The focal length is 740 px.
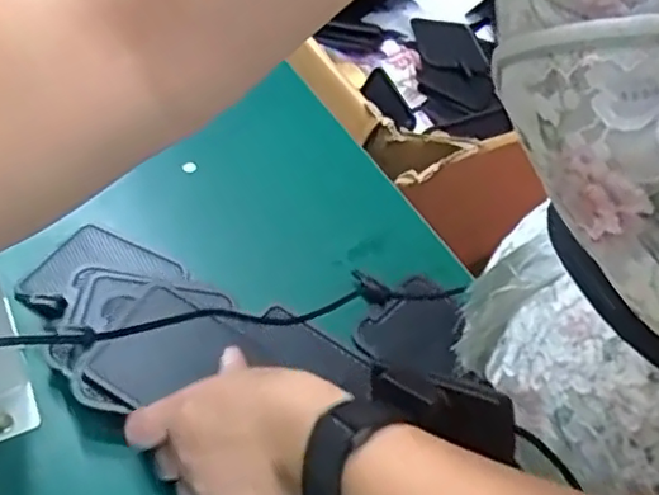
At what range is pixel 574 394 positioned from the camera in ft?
1.100

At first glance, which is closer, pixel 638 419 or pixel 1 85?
pixel 1 85

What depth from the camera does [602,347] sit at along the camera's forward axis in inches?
12.79

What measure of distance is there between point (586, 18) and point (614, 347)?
17.1 centimetres

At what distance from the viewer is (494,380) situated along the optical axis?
396 millimetres

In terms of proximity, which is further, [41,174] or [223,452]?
[223,452]

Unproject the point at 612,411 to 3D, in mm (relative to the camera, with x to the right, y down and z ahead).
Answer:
(113, 65, 316)

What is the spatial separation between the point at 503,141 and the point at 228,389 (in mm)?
392

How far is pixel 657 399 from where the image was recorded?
0.987 ft

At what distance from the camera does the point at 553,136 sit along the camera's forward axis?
210mm

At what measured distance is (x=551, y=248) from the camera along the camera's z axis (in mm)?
384

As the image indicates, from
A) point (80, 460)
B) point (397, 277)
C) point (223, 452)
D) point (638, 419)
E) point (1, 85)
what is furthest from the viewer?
point (397, 277)

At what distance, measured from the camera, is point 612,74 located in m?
0.191

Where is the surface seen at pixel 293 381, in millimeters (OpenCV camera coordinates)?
(-18, 64, 367)

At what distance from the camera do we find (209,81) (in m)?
0.248

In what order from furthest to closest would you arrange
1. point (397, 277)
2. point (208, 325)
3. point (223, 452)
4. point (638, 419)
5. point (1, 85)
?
point (397, 277) > point (208, 325) > point (223, 452) > point (638, 419) > point (1, 85)

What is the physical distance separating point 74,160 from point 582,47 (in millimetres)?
168

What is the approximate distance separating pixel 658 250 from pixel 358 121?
46.4 cm

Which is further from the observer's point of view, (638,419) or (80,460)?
(80,460)

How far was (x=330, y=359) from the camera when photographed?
19.17 inches

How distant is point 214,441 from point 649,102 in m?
0.258

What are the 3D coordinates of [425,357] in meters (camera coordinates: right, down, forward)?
(0.062, 0.071, 0.502)

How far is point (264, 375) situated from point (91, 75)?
0.649ft
